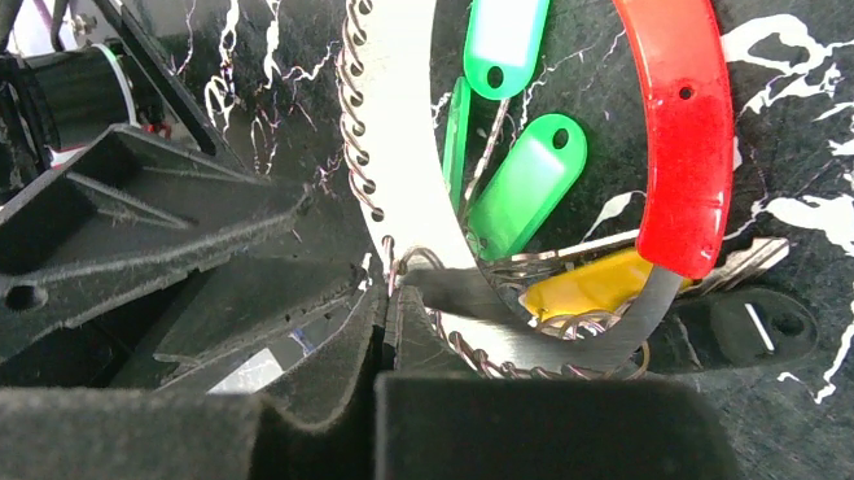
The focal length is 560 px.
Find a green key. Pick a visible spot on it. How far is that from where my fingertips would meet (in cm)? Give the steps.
Where the fingertips would meet: pixel (389, 297), depth ≈ 14.9 cm
Green key: pixel (534, 178), depth ≈ 16.2 cm
Ahead = object depth − fingertip depth = 16.2 − 14.9 = 1.3 cm
Right of the fingertips ≈ 4.1 cm
Down from the fingertips ≈ -3.2 cm
Total distance = √(ahead² + right² + down²) = √(1.3² + 4.1² + (-3.2)²) = 5.4 cm
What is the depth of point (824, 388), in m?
0.132
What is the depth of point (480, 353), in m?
0.148
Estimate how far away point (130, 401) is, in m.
0.033
